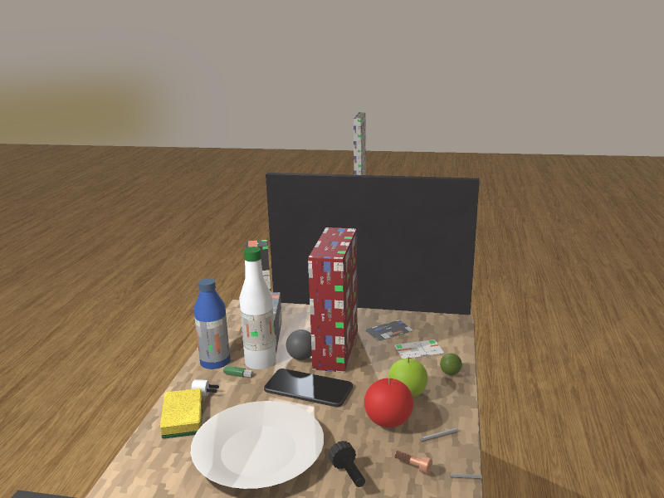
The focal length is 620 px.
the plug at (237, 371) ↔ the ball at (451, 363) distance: 38.9cm
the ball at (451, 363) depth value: 111.5cm
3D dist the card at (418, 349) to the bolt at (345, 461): 37.8cm
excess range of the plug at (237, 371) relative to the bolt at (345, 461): 25.0cm
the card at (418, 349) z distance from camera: 122.2cm
